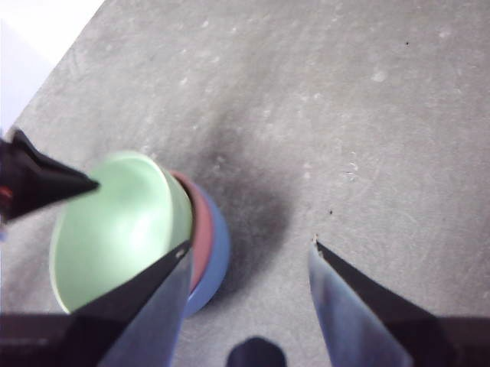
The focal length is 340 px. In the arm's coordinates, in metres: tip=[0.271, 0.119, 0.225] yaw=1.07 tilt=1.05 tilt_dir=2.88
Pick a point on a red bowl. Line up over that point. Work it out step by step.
Red bowl: pixel (200, 230)
Going straight down, the gripper lands at: (341, 351)
Offset right in the picture ≈ -0.089 m
Offset up in the picture ≈ 0.079 m
Picture right, in the arm's axes = (cos(yaw), sin(yaw)) = (cos(1.07), sin(1.07)) = (0.480, 0.877)
Picture up, in the arm's axes = (-sin(yaw), cos(yaw)) = (-0.877, 0.480)
Move = offset right × picture right + offset up × picture up = -0.089 × (0.480, 0.877) + 0.079 × (-0.877, 0.480) = (-0.112, -0.040) m
Target = tip + move = (0.271, 0.119) + (-0.112, -0.040) = (0.159, 0.079) m
Length of the move = √((-0.112)² + (-0.040)²) = 0.119 m
Lined up to begin with (within 0.02 m)? 0.119 ≥ 0.02, so no
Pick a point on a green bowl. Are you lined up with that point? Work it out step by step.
Green bowl: pixel (115, 230)
Going straight down, the gripper lands at: (341, 351)
Offset right in the picture ≈ -0.191 m
Offset up in the picture ≈ 0.103 m
Picture right, in the arm's axes = (cos(yaw), sin(yaw)) = (cos(1.07), sin(1.07)) = (0.480, 0.877)
Picture up, in the arm's axes = (-sin(yaw), cos(yaw)) = (-0.877, 0.480)
Move = offset right × picture right + offset up × picture up = -0.191 × (0.480, 0.877) + 0.103 × (-0.877, 0.480) = (-0.182, -0.118) m
Target = tip + move = (0.271, 0.119) + (-0.182, -0.118) = (0.089, 0.001) m
Length of the move = √((-0.182)² + (-0.118)²) = 0.217 m
Lined up (within 0.02 m)? 0.217 ≥ 0.02, so no
